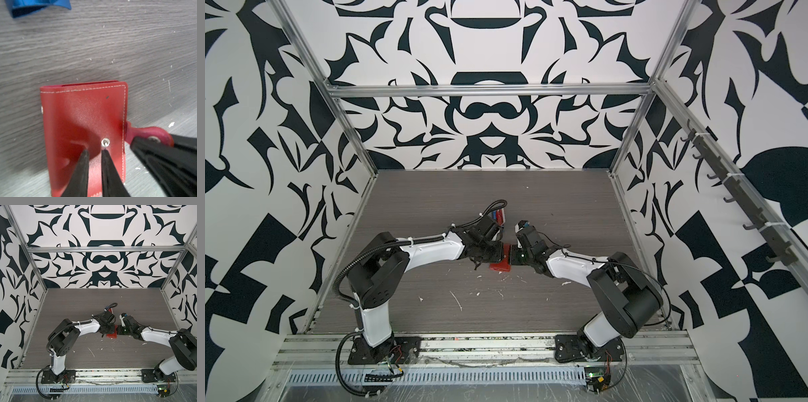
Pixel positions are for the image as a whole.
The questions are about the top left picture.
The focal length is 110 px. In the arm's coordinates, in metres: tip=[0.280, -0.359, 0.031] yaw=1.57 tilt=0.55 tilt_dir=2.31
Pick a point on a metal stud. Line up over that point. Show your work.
Metal stud: pixel (105, 142)
Going straight down, the gripper lands at: (91, 158)
Offset right in the image ≈ 0.012 m
Offset up in the image ≈ 0.012 m
Image right, in the arm's axes = (cos(yaw), sin(yaw)) = (cos(1.57), sin(1.57)) = (0.001, 1.000)
Image up, in the arm's axes = (-sin(yaw), cos(yaw)) = (-1.000, 0.001)
Move = offset right × image right + offset up × image up = 0.012 × (0.001, 1.000) + 0.012 × (-1.000, 0.001) = (-0.012, 0.012) m
Target = tip + move = (0.280, -0.359) + (-0.012, 0.012) = (0.268, -0.347) m
Length of the move = √((-0.012)² + 0.012²) = 0.017 m
Lined up already (within 0.02 m)? 0.017 < 0.02, so yes
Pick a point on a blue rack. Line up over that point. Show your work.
Blue rack: pixel (38, 7)
Going straight down, the gripper lands at: (91, 158)
Offset right in the image ≈ -0.036 m
Offset up in the image ≈ 0.108 m
Image right, in the arm's axes = (cos(yaw), sin(yaw)) = (cos(1.57), sin(1.57)) = (0.001, 1.000)
Image up, in the arm's axes = (-sin(yaw), cos(yaw)) = (-1.000, 0.001)
Move = offset right × image right + offset up × image up = -0.036 × (0.001, 1.000) + 0.108 × (-1.000, 0.001) = (-0.108, -0.036) m
Target = tip + move = (0.280, -0.359) + (-0.108, -0.036) = (0.172, -0.395) m
Length of the move = √((-0.108)² + (-0.036)²) = 0.114 m
Lined up already (within 0.02 m)? 0.114 ≥ 0.02, so no
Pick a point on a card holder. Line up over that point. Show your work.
Card holder: pixel (82, 115)
Going straight down, the gripper lands at: (91, 158)
Offset right in the image ≈ -0.008 m
Offset up in the image ≈ 0.036 m
Image right, in the arm's axes = (cos(yaw), sin(yaw)) = (cos(1.57), sin(1.57)) = (0.001, 1.000)
Image up, in the arm's axes = (-sin(yaw), cos(yaw)) = (-1.000, 0.001)
Move = offset right × image right + offset up × image up = -0.008 × (0.001, 1.000) + 0.036 × (-1.000, 0.001) = (-0.036, -0.008) m
Target = tip + move = (0.280, -0.359) + (-0.036, -0.008) = (0.244, -0.367) m
Length of the move = √((-0.036)² + (-0.008)²) = 0.037 m
Lined up already (within 0.02 m)? 0.037 ≥ 0.02, so no
